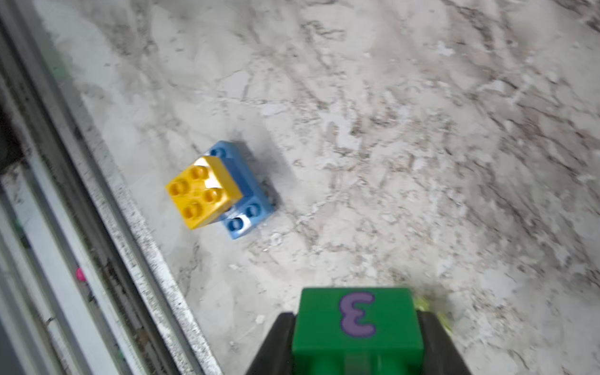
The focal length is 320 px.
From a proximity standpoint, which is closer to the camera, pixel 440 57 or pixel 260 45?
pixel 440 57

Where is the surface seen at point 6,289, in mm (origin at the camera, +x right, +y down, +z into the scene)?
(-238, 76, 317)

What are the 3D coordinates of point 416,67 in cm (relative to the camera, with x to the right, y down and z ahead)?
(9.1, -8.6, 23.0)

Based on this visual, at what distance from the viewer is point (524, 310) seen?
0.217m

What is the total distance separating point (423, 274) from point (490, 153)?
0.097 metres

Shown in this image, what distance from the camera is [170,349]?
1.015 feet

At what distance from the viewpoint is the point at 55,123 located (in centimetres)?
33.5

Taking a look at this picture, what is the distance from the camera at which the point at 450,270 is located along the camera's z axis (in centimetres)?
22.9

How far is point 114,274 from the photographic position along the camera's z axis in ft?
1.048

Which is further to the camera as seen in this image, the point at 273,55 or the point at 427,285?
the point at 273,55

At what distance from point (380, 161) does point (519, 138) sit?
104 mm

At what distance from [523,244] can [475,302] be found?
5.3 centimetres

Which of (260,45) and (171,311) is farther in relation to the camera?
(171,311)

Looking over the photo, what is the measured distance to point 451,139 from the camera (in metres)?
0.225

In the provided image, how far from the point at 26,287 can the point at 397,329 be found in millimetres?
343

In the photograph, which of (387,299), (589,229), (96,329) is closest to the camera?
(387,299)

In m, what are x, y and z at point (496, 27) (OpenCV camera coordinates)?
(0.149, -0.113, 0.213)

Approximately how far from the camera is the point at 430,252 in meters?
0.233

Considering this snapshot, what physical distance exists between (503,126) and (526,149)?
0.075 ft

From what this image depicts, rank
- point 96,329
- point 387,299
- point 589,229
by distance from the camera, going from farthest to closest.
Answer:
point 96,329, point 589,229, point 387,299

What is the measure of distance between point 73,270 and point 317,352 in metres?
0.300

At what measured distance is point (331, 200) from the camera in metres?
0.251

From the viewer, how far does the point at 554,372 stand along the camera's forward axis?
21.4 centimetres
